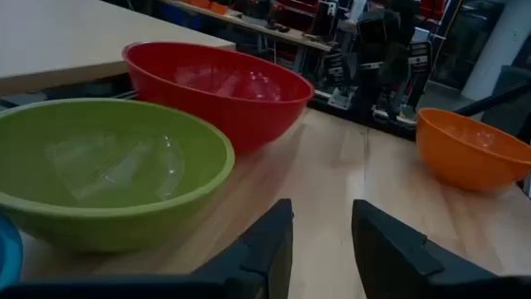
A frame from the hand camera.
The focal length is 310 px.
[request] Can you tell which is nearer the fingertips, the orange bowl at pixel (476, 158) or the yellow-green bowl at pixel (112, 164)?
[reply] the yellow-green bowl
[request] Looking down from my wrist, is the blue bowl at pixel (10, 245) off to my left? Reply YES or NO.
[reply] YES
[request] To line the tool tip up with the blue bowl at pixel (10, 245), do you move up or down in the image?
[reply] down
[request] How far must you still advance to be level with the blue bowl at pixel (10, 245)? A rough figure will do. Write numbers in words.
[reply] four centimetres
